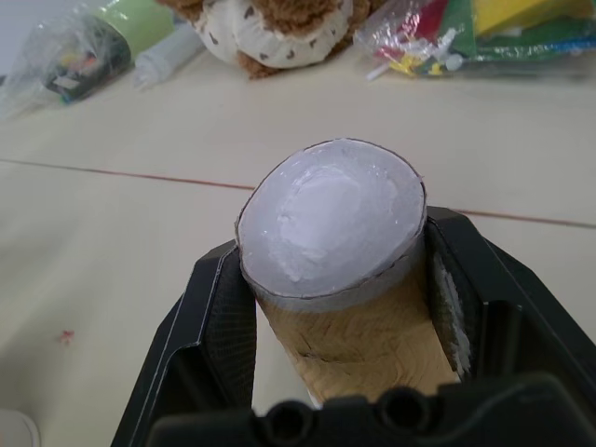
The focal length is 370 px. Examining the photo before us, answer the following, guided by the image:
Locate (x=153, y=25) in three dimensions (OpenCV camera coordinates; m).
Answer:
(-0.208, -0.295, 0.541)

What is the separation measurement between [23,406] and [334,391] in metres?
0.159

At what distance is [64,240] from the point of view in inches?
9.77

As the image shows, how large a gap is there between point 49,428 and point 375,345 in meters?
0.158

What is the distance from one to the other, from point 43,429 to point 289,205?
0.157 m

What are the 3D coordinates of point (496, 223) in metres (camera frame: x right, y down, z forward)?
(0.096, 0.000, 0.173)

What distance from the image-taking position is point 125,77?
504mm

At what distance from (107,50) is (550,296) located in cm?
58.6

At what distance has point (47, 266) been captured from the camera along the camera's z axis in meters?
0.233

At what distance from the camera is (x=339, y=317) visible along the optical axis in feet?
0.244

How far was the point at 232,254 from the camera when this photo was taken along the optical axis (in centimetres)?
9.0

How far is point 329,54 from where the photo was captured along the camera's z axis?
14.30 inches

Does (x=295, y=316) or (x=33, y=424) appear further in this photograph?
(x=33, y=424)

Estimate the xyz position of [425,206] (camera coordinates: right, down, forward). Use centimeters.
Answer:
(2.7, -0.4, 7.6)

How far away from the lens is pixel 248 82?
380 mm

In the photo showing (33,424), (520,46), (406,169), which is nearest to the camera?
(406,169)

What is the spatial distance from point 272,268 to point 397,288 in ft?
0.088

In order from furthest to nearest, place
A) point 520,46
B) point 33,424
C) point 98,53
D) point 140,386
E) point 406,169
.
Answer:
point 98,53
point 520,46
point 33,424
point 406,169
point 140,386

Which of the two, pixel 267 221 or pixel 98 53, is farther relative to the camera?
pixel 98 53

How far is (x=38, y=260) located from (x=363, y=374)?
9.40 inches

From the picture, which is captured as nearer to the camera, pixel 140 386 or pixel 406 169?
pixel 140 386

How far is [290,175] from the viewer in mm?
98

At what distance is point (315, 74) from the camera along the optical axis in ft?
1.138
